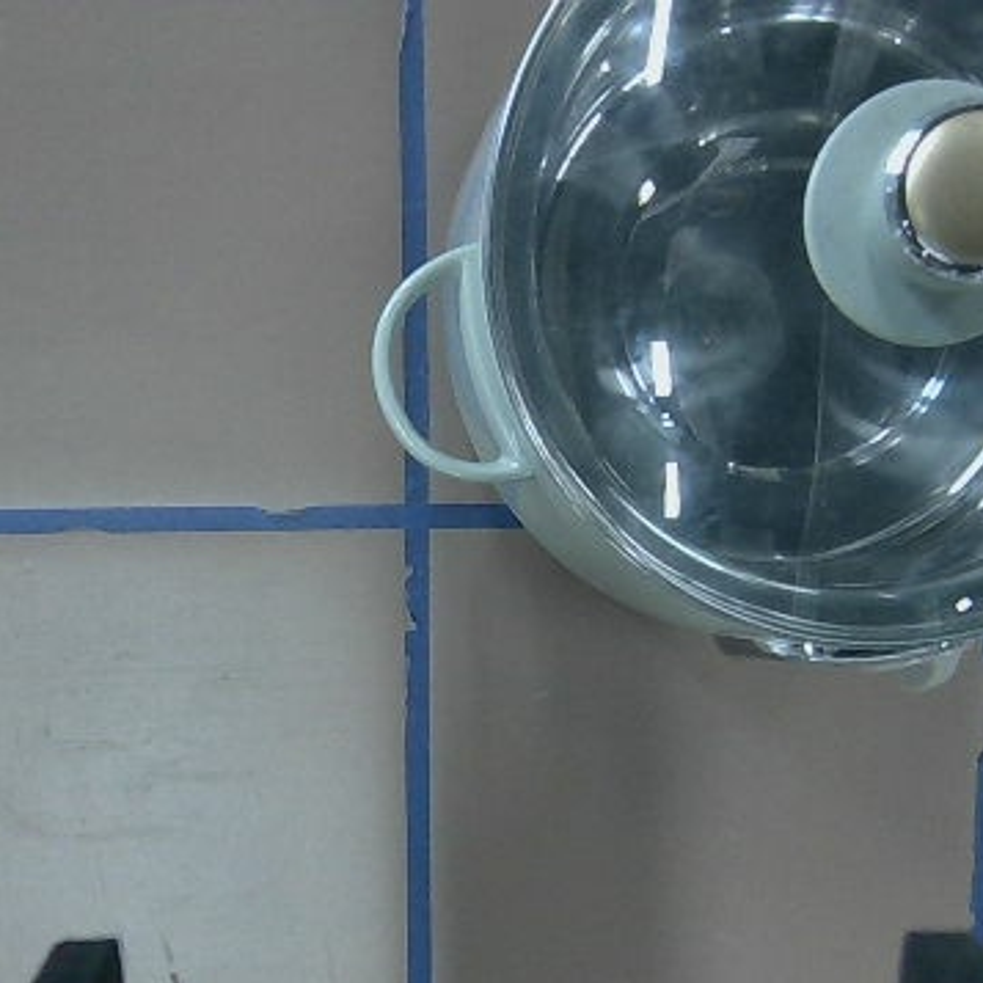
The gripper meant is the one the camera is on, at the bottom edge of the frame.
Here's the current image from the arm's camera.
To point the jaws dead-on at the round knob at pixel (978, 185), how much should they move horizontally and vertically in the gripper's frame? 12.3 cm to the right / 11.9 cm up
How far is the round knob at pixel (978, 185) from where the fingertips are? 25.5 cm
